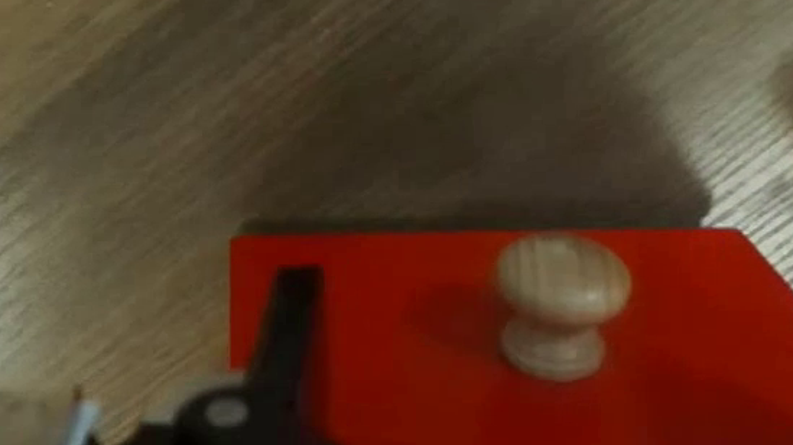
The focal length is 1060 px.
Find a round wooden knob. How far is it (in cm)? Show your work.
Pixel: (564, 279)
Edge pixels: (564, 234), (564, 380)
Size in the image = 380 − 234 = 146 px
Actual size ≈ 2.6 cm
Distance = focal length × actual size ÷ size in the image = 1060 × 2.6 ÷ 146 = 18.9 cm
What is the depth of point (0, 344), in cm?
22.9
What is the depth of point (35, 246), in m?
0.218
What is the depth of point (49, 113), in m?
0.205
